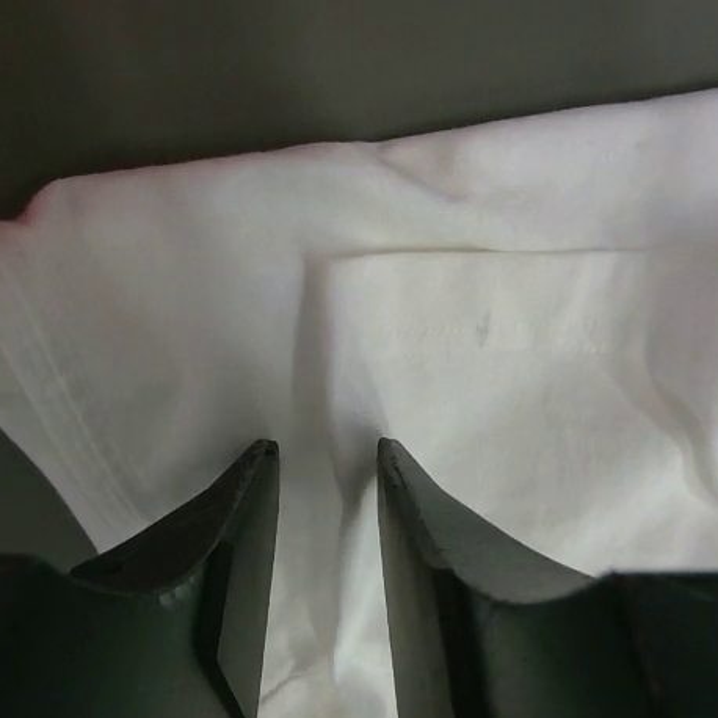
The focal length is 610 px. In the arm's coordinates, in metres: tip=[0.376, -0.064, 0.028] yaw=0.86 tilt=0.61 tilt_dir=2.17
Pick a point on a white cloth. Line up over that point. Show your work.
White cloth: pixel (562, 301)
Spot straight below the gripper: (325, 455)
Gap right in the picture ≈ 0.060 m
Gap up in the picture ≈ 0.035 m
Picture right, in the arm's axes = (cos(yaw), sin(yaw)) = (cos(0.86), sin(0.86)) = (0.652, 0.758)
Picture up, in the arm's axes = (-sin(yaw), cos(yaw)) = (-0.758, 0.652)
Move = gap right × picture right + gap up × picture up = 0.060 × (0.652, 0.758) + 0.035 × (-0.758, 0.652) = (0.013, 0.068) m
Goal = tip + move = (0.376, -0.064) + (0.013, 0.068) = (0.389, 0.004) m
Distance to move = √(0.013² + 0.068²) = 0.069 m
Lined up before the move (within 0.02 m)? 0.069 ≥ 0.02, so no
